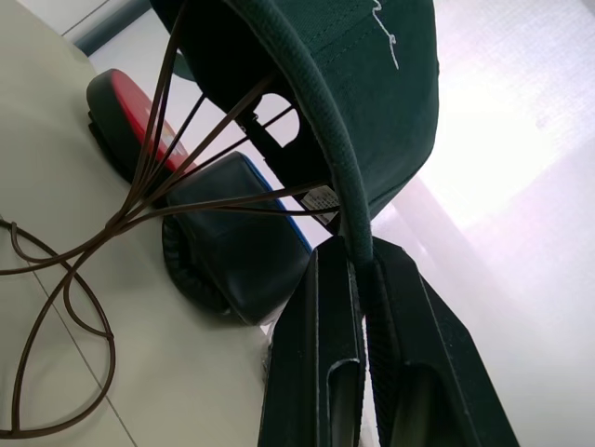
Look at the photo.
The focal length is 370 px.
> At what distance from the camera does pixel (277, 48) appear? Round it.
7 cm
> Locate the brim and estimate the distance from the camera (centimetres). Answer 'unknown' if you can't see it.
(358, 251), 8 cm
